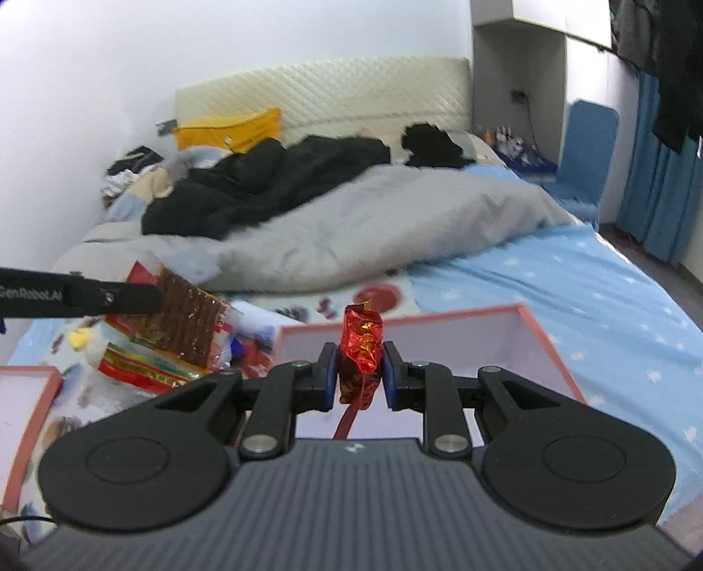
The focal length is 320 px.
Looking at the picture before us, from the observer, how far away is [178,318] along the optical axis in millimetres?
181

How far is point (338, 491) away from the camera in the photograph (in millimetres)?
44

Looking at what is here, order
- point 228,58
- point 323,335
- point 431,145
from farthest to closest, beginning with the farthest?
point 228,58, point 431,145, point 323,335

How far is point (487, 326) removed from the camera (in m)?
0.417

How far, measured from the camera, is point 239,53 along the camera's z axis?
152.4 centimetres

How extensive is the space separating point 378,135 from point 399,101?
0.241 meters

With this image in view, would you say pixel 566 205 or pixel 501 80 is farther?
pixel 501 80

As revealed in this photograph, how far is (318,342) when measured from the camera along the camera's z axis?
16.49 inches

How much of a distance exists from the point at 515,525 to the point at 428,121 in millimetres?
1990

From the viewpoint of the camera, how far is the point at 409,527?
0.036 metres

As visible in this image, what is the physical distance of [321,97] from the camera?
1.650 metres

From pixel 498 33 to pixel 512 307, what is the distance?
189.2 cm

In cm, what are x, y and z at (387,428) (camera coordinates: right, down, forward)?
(4.2, 20.8, 39.0)

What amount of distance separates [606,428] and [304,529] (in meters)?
0.063

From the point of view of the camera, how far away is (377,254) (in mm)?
632

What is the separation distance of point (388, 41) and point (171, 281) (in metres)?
1.945

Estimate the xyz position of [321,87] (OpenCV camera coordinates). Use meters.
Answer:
(-0.189, -1.023, 1.624)

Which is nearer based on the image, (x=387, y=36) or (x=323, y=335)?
(x=323, y=335)

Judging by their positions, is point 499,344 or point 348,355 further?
point 499,344

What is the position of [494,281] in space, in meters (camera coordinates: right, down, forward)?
(0.286, 0.025, 0.625)

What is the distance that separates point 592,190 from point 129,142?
281.6 cm

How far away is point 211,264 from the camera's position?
560 mm

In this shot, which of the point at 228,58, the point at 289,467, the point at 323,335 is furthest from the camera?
the point at 228,58
